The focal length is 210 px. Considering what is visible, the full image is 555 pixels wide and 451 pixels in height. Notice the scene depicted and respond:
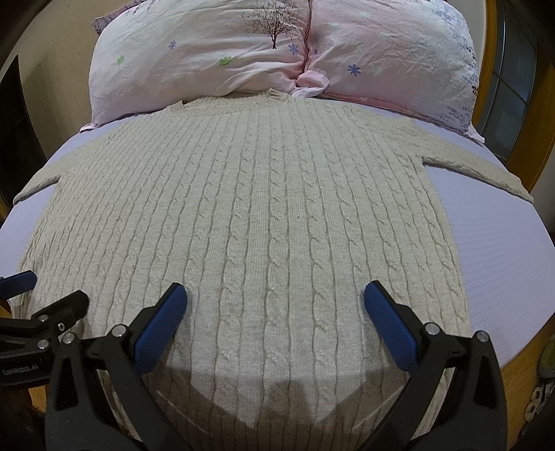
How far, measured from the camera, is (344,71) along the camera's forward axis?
0.300 meters

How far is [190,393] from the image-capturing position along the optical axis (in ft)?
0.248

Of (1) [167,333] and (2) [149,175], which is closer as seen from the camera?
(1) [167,333]

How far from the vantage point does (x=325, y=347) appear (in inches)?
3.73

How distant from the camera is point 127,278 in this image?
4.39 inches

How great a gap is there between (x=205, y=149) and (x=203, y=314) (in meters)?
0.168

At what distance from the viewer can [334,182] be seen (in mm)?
173

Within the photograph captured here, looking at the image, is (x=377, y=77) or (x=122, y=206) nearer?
(x=122, y=206)

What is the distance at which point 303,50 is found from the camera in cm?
30.9

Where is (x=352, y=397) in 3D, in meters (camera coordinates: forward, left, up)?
(0.077, -0.036, -0.083)

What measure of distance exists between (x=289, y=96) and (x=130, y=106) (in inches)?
13.32

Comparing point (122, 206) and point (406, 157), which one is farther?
point (406, 157)

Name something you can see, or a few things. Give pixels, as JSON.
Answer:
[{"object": "lilac bed sheet", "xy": [502, 250]}, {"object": "beige cable-knit sweater", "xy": [263, 215]}]

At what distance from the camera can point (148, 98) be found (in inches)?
12.27

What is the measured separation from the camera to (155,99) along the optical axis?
31.7cm

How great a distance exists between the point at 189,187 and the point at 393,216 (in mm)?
167

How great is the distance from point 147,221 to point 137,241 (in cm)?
1.9

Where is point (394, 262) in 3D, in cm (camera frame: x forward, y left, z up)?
(12.5, -7.6, -2.1)
